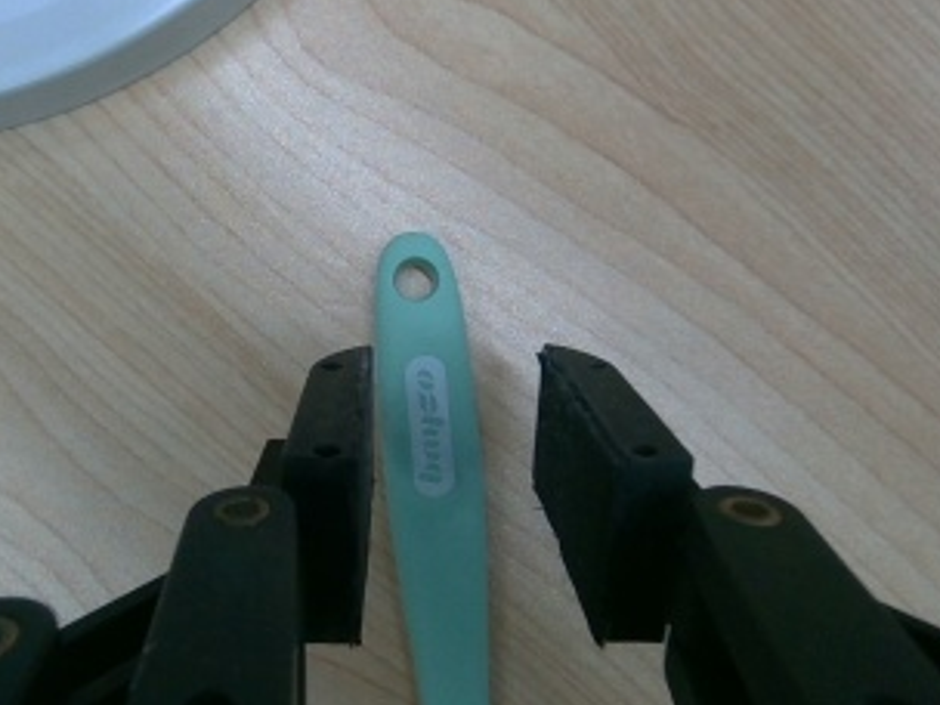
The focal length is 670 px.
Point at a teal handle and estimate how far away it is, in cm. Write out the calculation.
Location: (428, 406)
Endpoints: (388, 486), (480, 477)
Size in the image = √((480 − 388)² + (486 − 477)²) = 92 px
True size ≈ 1.7 cm
Depth = focal length × true size / size in the image = 670 × 1.7 / 92 = 12.4 cm
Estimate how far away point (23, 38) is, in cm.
11.5
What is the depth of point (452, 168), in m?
0.13
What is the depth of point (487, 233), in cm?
12.7
